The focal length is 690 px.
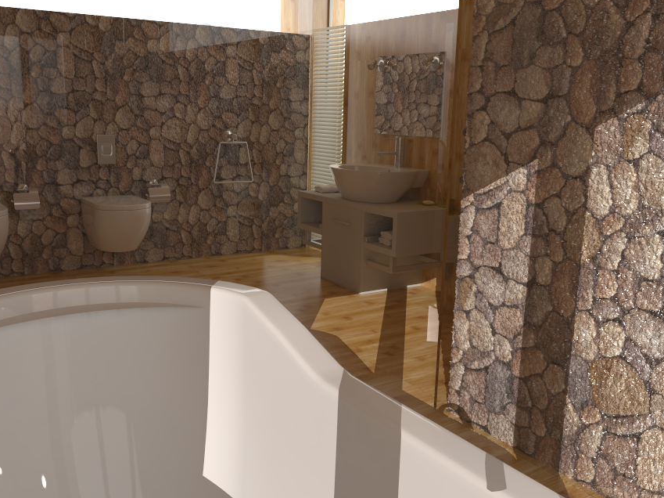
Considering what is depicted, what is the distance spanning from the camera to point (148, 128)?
4.93 metres

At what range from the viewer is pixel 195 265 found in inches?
200

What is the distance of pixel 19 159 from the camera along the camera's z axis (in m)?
4.50

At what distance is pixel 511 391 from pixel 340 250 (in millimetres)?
2298

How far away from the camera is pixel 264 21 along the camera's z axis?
17.3 feet

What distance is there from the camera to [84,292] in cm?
177

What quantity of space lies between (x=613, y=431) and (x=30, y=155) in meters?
3.92

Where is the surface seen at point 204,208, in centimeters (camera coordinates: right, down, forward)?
(-97, -31, 527)

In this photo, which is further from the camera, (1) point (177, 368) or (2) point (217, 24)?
(2) point (217, 24)

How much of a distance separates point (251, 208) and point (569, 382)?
12.0ft

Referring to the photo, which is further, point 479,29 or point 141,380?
point 479,29

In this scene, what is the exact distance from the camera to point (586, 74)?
79.8 inches

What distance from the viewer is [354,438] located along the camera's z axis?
133 cm

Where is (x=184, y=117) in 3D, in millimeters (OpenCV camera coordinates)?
(-1076, -958, 5057)

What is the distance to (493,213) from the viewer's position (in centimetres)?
238

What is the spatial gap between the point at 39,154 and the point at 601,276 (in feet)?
12.4

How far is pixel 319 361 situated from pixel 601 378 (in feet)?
3.33

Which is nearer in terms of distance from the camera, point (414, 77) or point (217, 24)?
point (414, 77)

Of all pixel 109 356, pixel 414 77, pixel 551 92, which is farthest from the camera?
pixel 414 77

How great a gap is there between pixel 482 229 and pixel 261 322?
1.08 metres

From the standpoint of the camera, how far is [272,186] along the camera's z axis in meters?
5.56

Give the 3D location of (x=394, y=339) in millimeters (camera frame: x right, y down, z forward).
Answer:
(321, 464, 3555)

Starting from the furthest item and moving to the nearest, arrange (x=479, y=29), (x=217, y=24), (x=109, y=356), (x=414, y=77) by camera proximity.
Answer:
(x=217, y=24) > (x=414, y=77) > (x=479, y=29) > (x=109, y=356)
